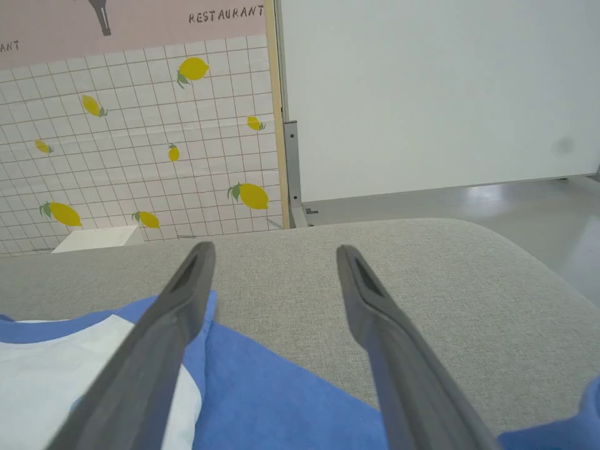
So how far away from us is the spot at column 340, row 422 in this picture?
A) 0.646m
B) 0.197m
C) 0.357m
B
So how far away from us is the spot at column 489, row 159 in this picture?
A) 1.123m
B) 8.453m
C) 4.313m
D) 2.201m
A
So how far away from us is the spot at column 25, row 409 in this picture?
A) 0.120m
B) 0.260m
C) 0.176m
C
